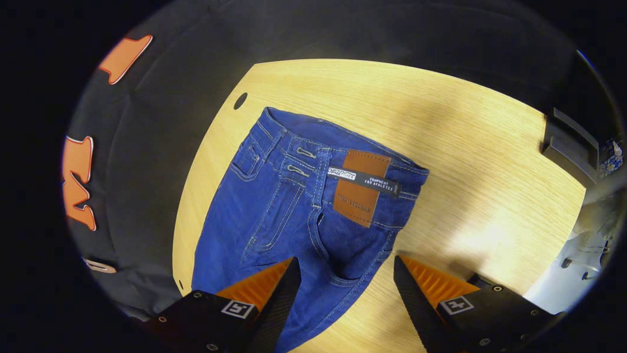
### Taking 600 millimetres as the threshold, is point (x=240, y=175) beyond it from the camera? (yes/no)
no

### Taking 100 millimetres as the threshold, is point (x=312, y=80) beyond it from the camera? (yes/no)
yes

### Taking 300 millimetres as the threshold, is point (x=267, y=55) beyond it from the camera? (yes/no)
yes

### Taking 50 millimetres as the threshold, is point (x=460, y=188) beyond it from the camera? (yes/no)
yes

